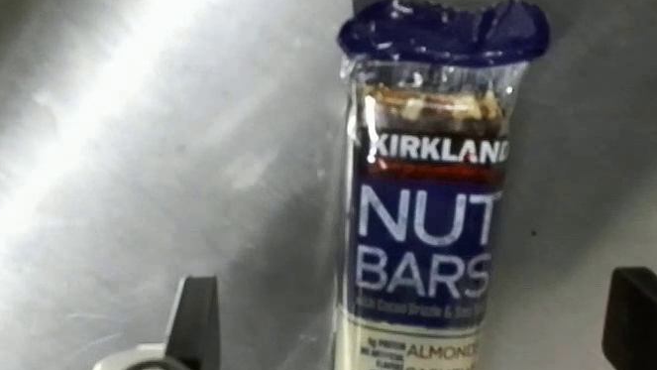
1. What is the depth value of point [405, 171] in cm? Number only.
15.7
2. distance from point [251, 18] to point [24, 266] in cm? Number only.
8.5
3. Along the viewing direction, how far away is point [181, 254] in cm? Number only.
17.8
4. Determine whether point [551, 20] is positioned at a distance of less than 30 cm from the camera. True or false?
True
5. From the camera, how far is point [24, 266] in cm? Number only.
17.9
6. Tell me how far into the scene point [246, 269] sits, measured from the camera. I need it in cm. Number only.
17.9
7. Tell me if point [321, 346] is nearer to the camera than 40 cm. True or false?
True
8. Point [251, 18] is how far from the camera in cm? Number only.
16.3
